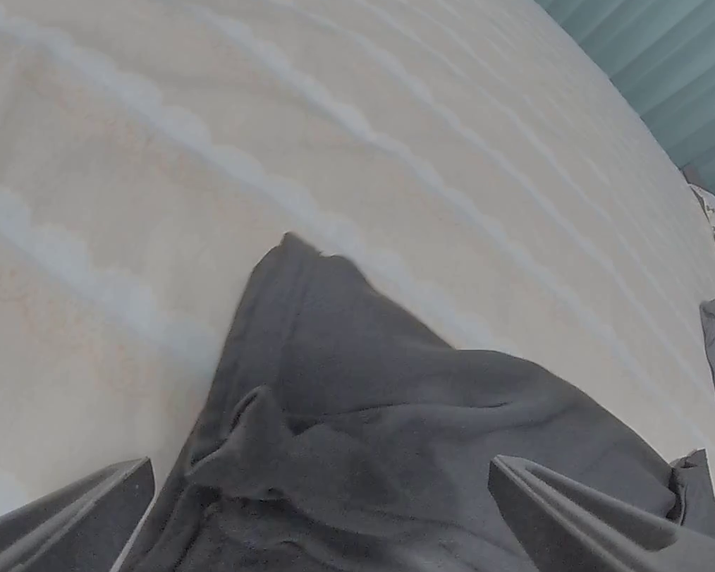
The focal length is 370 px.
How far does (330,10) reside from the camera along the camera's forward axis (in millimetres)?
241

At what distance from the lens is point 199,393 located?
113 millimetres

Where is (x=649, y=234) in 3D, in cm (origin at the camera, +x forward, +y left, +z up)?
(45.1, -41.9, 7.3)

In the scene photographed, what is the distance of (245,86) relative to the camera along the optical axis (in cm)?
17.0

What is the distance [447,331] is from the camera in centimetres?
18.2

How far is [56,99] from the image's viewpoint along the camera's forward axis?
11.5cm

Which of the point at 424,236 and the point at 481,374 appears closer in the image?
the point at 481,374

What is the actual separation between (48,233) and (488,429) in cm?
19.7

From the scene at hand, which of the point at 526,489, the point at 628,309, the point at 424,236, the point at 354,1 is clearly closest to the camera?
the point at 526,489

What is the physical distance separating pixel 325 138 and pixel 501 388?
0.15 m

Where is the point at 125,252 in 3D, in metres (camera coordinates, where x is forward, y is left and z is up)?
(0.115, 0.082, 0.012)

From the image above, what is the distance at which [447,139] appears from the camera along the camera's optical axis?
245 mm

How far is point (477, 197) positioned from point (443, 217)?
0.04 metres

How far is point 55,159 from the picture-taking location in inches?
4.30

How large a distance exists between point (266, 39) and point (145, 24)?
0.231 ft

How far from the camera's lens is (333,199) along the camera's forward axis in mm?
172

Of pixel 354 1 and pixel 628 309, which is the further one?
pixel 628 309

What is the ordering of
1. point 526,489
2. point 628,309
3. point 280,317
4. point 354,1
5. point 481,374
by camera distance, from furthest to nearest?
point 628,309
point 354,1
point 481,374
point 280,317
point 526,489

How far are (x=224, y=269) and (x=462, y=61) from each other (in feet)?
1.04

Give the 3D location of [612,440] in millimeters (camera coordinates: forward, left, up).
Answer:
(210, -174, -102)

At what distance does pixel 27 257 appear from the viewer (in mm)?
95

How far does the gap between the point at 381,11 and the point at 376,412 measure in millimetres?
326
